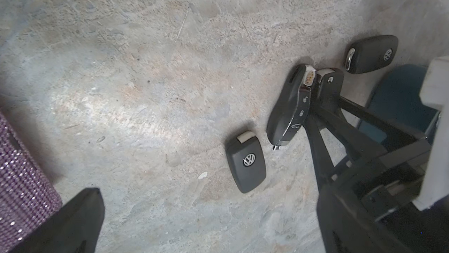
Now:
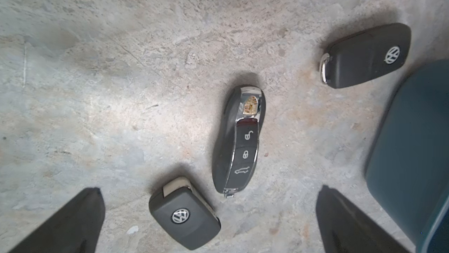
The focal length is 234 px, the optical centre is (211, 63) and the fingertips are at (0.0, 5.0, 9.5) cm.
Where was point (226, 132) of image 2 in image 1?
[290, 96]
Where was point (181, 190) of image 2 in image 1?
[254, 139]
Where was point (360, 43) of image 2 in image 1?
[373, 43]
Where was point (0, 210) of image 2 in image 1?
[122, 145]
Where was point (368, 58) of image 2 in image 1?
[377, 54]
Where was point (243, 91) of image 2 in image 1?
[307, 66]
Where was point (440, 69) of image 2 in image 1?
[406, 69]
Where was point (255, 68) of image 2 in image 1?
[309, 53]
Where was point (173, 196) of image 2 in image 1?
[248, 143]
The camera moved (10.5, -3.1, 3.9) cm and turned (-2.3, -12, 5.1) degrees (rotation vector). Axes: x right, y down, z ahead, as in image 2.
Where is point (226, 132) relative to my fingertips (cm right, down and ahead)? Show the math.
Same point in image 1: (290, 96)
Lens distortion: small
With the camera's turn undone = (290, 96) rotated by (2.3, 12, -5.1) degrees = (352, 79)
Shift in x = 352 - 226 = 126 px
Pixels from centre = 352 - 211 = 141 px
Depth = (focal length × move right - pixels from centre × move ahead) / shift = (234 × 10.5 - 141 × 3.9) / 126 = (2457 - 549.9) / 126 = 1907.1 / 126 = 15.1 cm
Right of the camera ≈ 1.0 cm
Down from the camera ≈ 4.2 cm
Offset = (right, down, depth) - fingertips = (1.0, 4.2, 15.1) - (0.0, 5.0, 9.5) = (1.0, -0.8, 5.6) cm
Between the fingers? no
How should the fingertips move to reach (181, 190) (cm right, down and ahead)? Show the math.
Same point in image 1: (254, 139)
Lens distortion: small
With the camera's turn undone = (254, 139) rotated by (2.3, 12, -5.1) degrees = (313, 127)
Shift in x = 313 - 181 = 132 px
Pixels from centre = 313 - 211 = 102 px
Depth = (focal length × move right - pixels from centre × move ahead) / shift = (234 × 10.5 - 102 × 3.9) / 132 = (2457 - 397.8) / 132 = 2059.2 / 132 = 15.6 cm
Right of the camera ≈ -1.9 cm
Down from the camera ≈ 7.9 cm
Offset = (right, down, depth) - fingertips = (-1.9, 7.9, 15.6) - (0.0, 5.0, 9.5) = (-1.9, 2.9, 6.1) cm
Between the fingers? no
